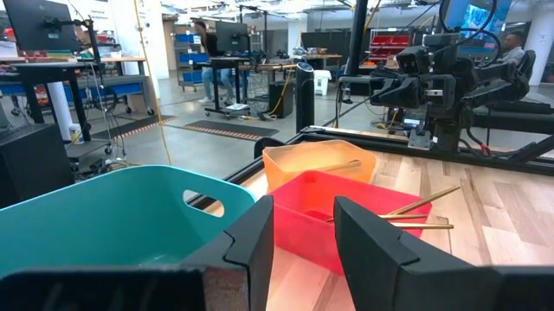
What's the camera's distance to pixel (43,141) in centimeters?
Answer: Around 206 centimeters.
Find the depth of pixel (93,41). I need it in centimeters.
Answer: Close to 285 centimeters.
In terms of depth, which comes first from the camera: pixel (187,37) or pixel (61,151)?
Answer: Looks like pixel (61,151).
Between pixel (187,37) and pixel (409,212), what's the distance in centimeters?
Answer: About 672 centimeters apart.
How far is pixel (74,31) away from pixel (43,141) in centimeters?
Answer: Around 140 centimeters, point to point.
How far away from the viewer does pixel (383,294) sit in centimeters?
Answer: Looks like 7 centimeters.
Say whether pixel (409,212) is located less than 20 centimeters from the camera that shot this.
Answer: No
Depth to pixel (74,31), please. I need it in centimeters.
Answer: I'd say 279 centimeters.
